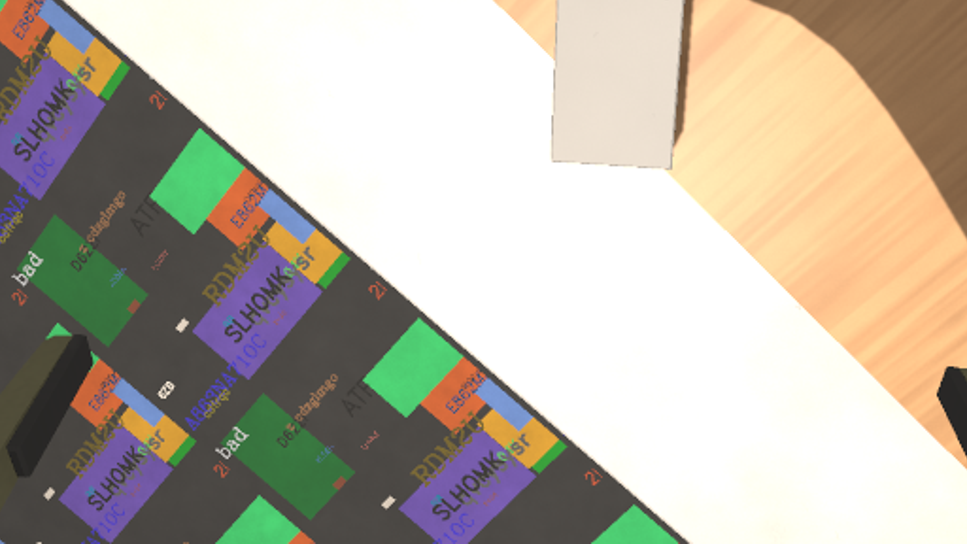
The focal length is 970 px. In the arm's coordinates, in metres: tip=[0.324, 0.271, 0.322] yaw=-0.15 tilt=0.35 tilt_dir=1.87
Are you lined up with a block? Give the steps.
Block: pixel (618, 34)
Spot straight below the gripper: (633, 77)
Gap right in the picture ≈ -0.006 m
Gap up in the picture ≈ 0.014 m
Picture right, in the arm's axes = (cos(yaw), sin(yaw)) = (cos(-0.15), sin(-0.15)) = (0.989, -0.149)
Picture up, in the arm's axes = (-sin(yaw), cos(yaw)) = (0.149, 0.989)
Move = gap right · picture right + gap up · picture up = -0.006 · (0.989, -0.149) + 0.014 · (0.149, 0.989) = (-0.004, 0.015) m
Goal = tip + move = (0.324, 0.271) + (-0.004, 0.015) = (0.320, 0.286) m
Distance to move = √((-0.004)² + 0.015²) = 0.016 m
Lined up (within 0.02 m)? 0.016 < 0.02, so yes
